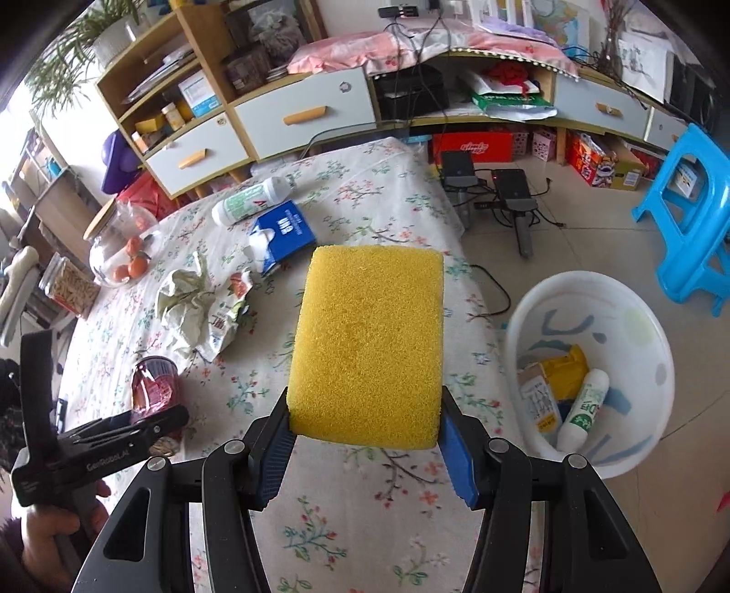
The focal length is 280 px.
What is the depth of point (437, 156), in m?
0.777
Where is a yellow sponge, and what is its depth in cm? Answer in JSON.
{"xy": [370, 342], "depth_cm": 10.5}
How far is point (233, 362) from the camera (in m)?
0.230
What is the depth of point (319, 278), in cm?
11.6
